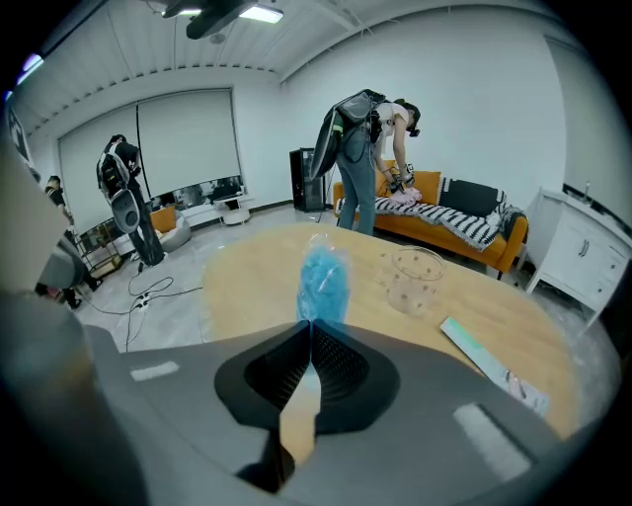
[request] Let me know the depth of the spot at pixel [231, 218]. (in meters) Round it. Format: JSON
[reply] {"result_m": 2.28}
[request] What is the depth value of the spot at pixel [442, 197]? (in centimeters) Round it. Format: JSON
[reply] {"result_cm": 115}
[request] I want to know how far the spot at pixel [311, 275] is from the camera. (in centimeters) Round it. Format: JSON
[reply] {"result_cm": 13}
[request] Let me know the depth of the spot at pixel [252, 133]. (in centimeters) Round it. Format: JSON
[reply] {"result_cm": 234}
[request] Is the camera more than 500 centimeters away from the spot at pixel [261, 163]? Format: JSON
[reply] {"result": false}
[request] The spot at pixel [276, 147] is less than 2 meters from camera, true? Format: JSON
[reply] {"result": false}
